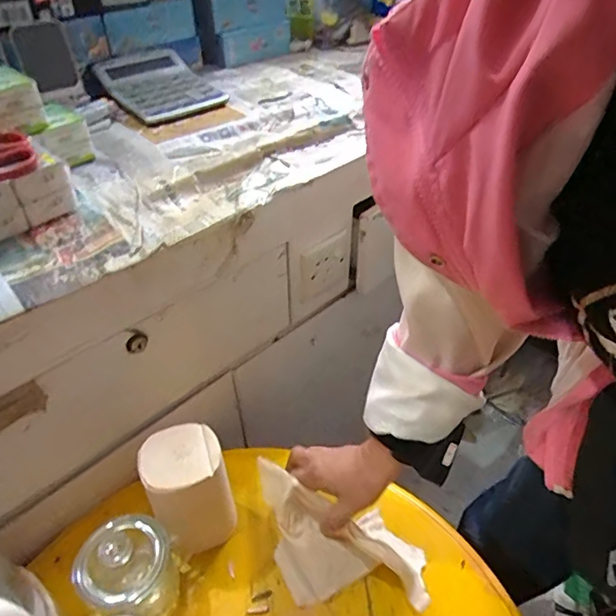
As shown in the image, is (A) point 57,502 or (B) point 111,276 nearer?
(B) point 111,276

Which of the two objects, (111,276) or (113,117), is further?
(113,117)

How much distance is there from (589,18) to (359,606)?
54.1 cm

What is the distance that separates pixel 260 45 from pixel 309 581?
2.773 feet

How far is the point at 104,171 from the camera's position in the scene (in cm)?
58.3

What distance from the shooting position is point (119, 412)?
57.3cm

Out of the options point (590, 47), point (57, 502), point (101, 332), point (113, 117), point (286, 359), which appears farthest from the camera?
point (286, 359)

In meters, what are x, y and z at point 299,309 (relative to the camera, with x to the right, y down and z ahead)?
(-0.012, 0.002, 0.740)

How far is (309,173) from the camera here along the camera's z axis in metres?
0.69

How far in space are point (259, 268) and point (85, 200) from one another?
0.21 m

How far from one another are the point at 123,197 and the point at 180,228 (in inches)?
3.06

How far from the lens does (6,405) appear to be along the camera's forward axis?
18.18 inches

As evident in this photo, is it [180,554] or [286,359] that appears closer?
[180,554]

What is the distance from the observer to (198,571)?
0.55 m

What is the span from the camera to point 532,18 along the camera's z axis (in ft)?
0.63

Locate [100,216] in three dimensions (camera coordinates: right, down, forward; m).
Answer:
(-0.220, -0.097, 0.526)

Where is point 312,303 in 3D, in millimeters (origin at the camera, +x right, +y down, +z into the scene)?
(6, -8, 758)

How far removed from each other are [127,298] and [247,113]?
0.35 metres

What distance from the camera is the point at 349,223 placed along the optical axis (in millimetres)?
720

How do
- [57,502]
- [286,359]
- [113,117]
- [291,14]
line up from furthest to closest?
[291,14] > [286,359] > [113,117] > [57,502]

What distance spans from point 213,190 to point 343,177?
17.6 cm

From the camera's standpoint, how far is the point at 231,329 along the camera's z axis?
2.147ft

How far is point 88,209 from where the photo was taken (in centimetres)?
52.9
